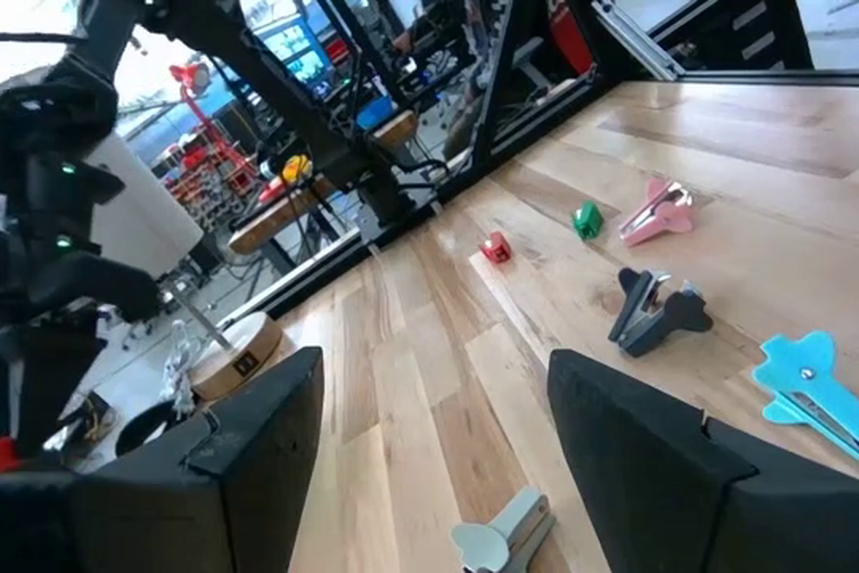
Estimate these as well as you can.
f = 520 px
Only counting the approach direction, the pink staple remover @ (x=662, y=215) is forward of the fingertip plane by 28.1 cm.
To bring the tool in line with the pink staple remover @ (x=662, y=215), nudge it right.
